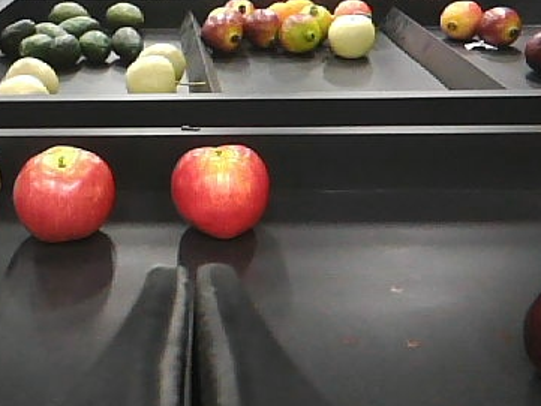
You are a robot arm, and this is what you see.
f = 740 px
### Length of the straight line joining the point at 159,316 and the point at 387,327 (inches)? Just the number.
21.3

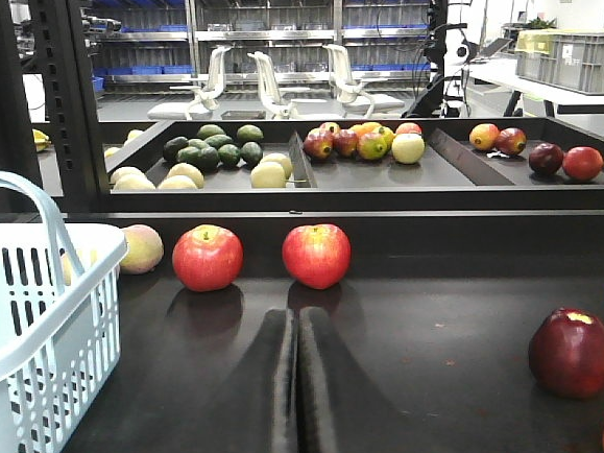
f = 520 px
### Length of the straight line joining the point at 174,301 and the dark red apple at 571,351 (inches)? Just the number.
18.9

